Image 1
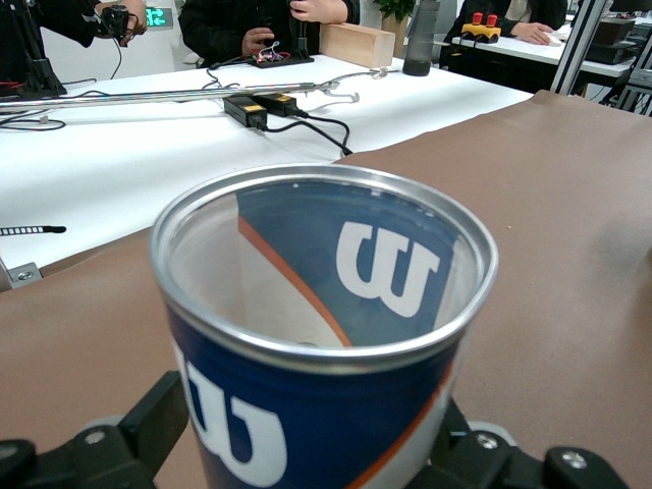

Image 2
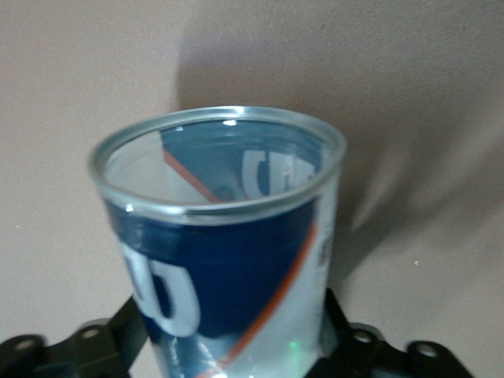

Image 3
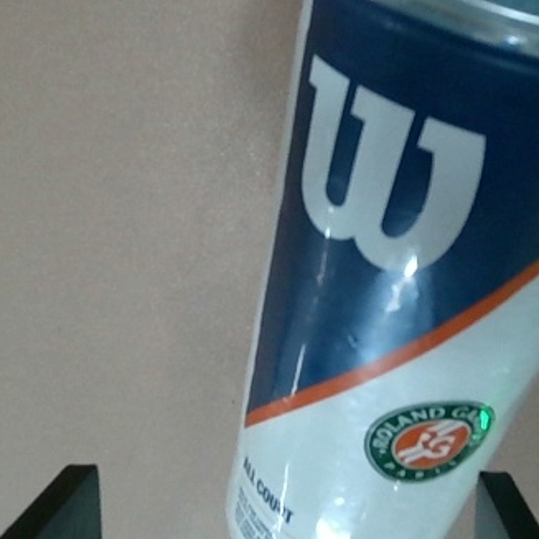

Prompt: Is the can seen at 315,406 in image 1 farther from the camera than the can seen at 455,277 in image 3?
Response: Nope.

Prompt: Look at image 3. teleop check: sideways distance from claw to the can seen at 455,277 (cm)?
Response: Right: 3.3 cm.

